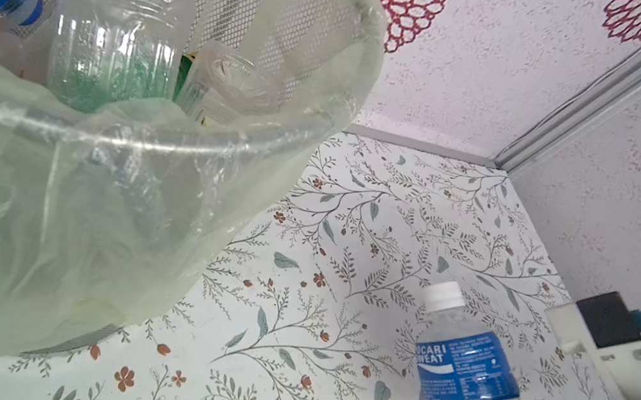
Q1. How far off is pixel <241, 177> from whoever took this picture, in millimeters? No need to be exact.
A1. 136 mm.

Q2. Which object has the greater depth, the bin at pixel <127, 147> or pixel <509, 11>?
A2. Pixel <509, 11>.

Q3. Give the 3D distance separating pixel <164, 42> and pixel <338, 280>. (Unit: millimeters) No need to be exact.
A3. 347 mm.

